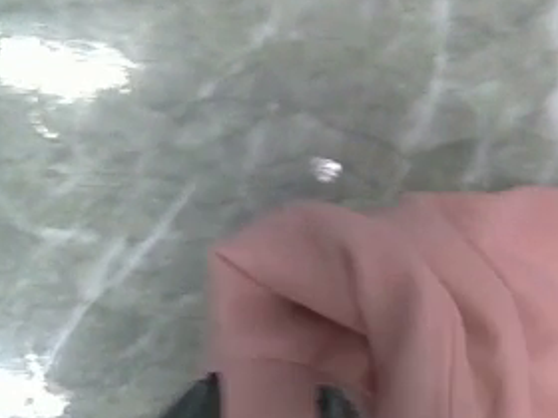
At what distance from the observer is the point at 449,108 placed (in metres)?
0.206

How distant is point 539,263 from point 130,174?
4.31 inches

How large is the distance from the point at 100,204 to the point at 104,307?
0.026 metres

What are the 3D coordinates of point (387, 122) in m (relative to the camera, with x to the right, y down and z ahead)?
(0.028, -0.022, 0.204)

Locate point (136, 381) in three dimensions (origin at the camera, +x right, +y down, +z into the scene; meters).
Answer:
(-0.037, 0.045, 0.201)

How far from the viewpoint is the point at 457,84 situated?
20.6 centimetres

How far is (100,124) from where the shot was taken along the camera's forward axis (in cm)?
19.3

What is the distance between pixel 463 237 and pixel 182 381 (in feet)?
0.272

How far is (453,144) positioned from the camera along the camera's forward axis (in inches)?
8.16

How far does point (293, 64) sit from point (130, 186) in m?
0.050

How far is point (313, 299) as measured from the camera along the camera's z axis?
0.631ft

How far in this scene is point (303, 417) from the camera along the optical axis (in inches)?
7.78

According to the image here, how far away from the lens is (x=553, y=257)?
20.9cm

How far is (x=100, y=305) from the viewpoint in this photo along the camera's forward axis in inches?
7.78

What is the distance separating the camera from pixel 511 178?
0.211 meters

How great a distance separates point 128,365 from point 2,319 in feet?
0.108

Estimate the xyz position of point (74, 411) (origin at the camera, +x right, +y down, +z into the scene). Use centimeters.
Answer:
(-5.3, 5.3, 19.9)

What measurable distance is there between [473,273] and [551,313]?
0.088 ft
